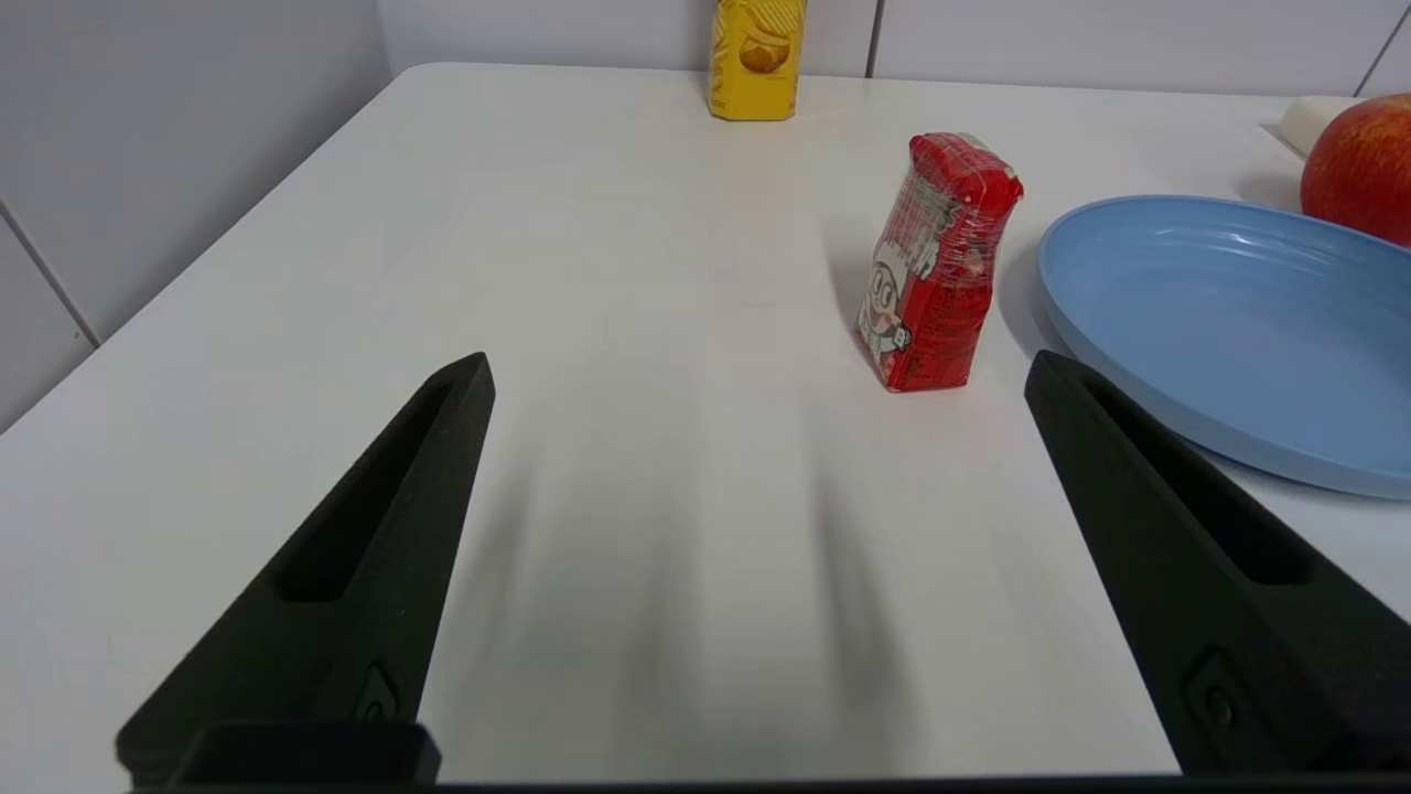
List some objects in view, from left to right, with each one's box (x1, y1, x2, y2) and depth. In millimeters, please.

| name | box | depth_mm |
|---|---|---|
| yellow snack package | [710, 0, 807, 120] | 474 |
| red snack package | [857, 133, 1023, 391] | 252 |
| blue plate | [1040, 196, 1411, 500] | 316 |
| white block | [1278, 96, 1360, 157] | 503 |
| red apple | [1301, 94, 1411, 246] | 363 |

